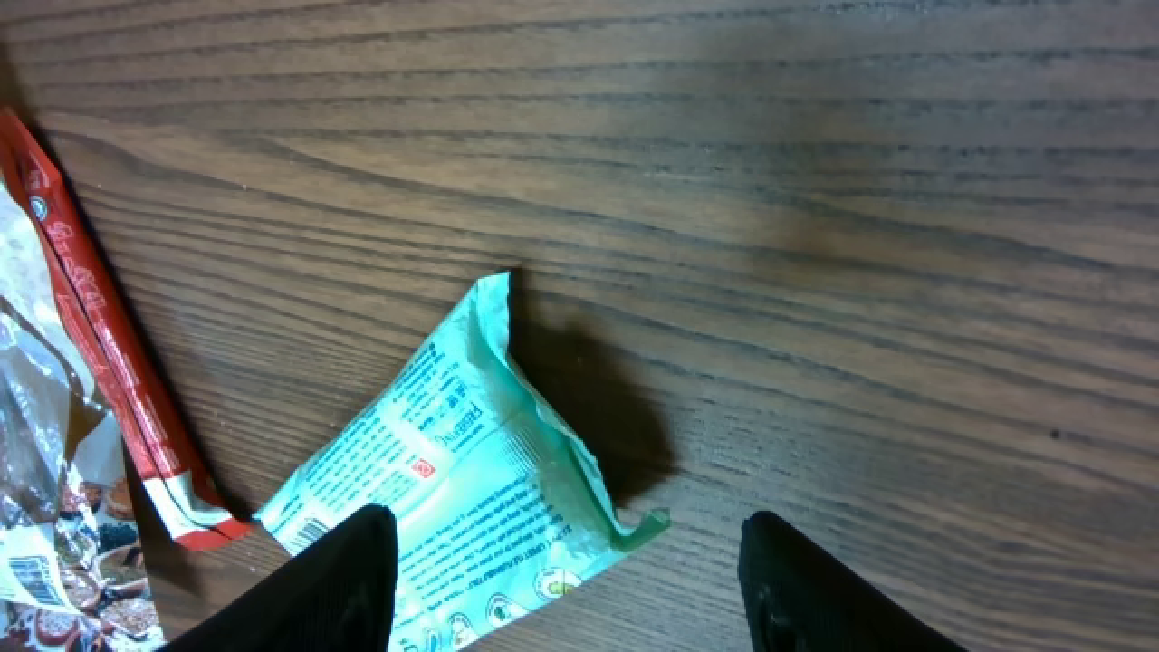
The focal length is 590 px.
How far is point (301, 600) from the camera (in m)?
0.065
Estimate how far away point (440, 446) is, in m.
0.147
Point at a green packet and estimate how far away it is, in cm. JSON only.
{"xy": [457, 451], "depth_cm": 14.5}
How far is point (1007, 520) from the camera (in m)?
0.133
